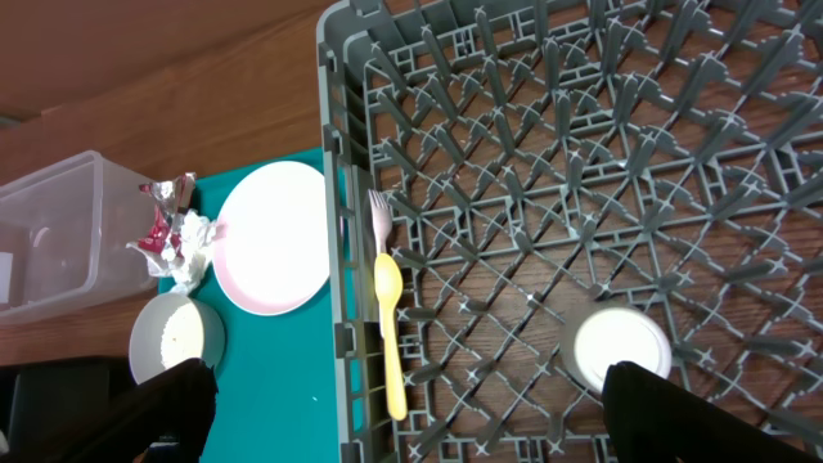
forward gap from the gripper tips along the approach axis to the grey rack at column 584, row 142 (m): 0.322
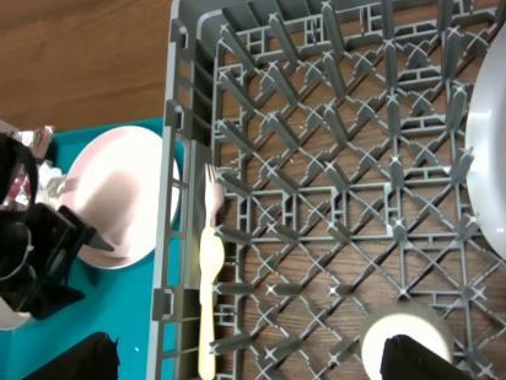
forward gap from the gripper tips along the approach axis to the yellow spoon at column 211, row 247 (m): 0.284
